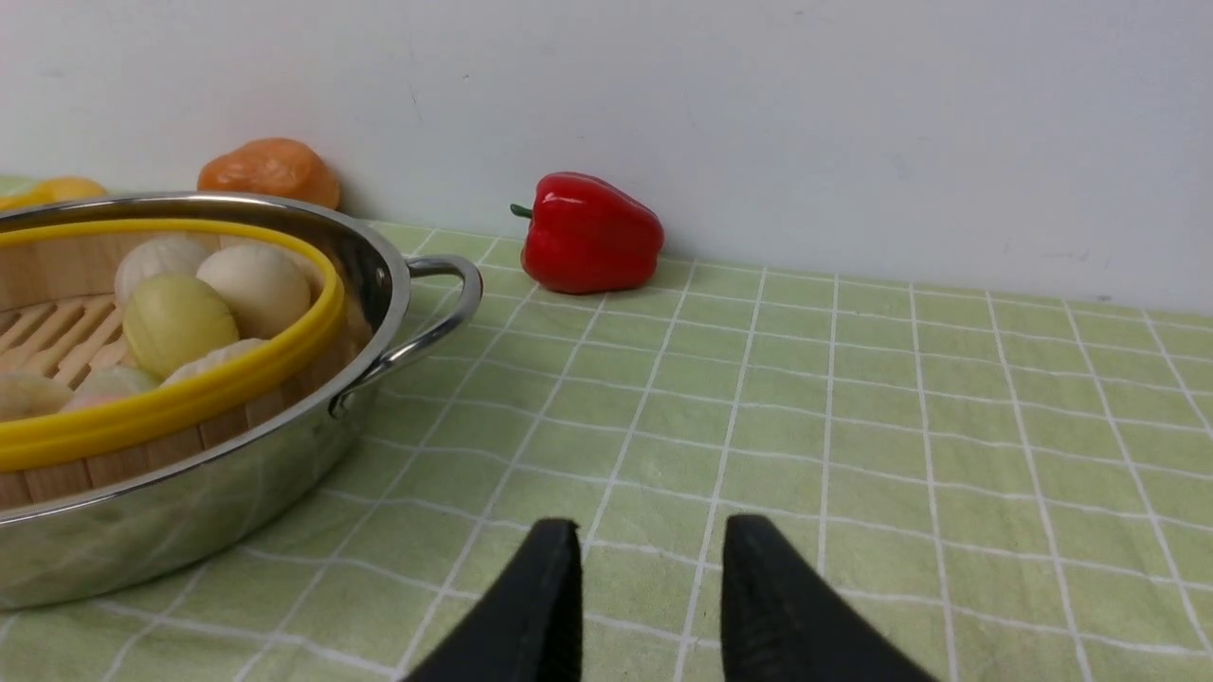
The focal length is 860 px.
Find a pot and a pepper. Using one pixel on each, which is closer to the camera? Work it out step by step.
Pot: at (90, 543), depth: about 29.8 cm
Pepper: at (595, 235), depth: about 53.0 cm
Comparison: 29.8 < 53.0
Closer: pot
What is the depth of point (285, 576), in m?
0.348
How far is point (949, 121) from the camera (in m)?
0.523
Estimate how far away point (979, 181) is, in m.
0.540
